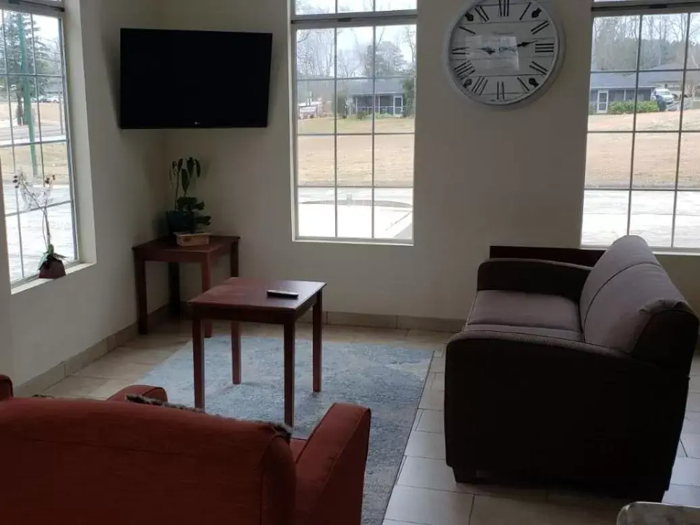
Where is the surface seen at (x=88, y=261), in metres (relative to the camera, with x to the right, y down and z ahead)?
(-1.53, -0.01, 4.54)

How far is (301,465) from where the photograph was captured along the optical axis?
1.87 meters

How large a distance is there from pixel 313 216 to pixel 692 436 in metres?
2.69

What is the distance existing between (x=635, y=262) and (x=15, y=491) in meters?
2.79

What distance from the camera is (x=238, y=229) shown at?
5.38 m

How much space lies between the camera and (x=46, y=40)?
4.15 m

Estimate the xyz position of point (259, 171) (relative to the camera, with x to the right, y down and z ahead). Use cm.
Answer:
(-60, -60, 525)

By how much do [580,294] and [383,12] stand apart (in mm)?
2110

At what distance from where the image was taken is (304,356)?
15.3 ft

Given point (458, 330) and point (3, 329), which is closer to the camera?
point (3, 329)

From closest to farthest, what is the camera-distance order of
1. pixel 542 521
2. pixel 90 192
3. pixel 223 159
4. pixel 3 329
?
pixel 542 521, pixel 3 329, pixel 90 192, pixel 223 159

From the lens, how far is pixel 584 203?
16.2 ft

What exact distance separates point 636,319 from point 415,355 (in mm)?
1953

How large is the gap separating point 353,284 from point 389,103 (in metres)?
1.20

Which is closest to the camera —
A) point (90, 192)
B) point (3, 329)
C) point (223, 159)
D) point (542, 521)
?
point (542, 521)

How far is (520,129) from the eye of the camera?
15.9ft

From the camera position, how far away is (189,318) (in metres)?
5.47

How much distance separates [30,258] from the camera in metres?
4.08

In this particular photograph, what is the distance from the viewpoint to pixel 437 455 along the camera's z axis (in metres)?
3.37

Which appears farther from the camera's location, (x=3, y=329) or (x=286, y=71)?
(x=286, y=71)

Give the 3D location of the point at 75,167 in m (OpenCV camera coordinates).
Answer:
(-1.56, -0.54, 4.41)

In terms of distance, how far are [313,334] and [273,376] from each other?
39 cm

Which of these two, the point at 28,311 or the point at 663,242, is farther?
the point at 663,242
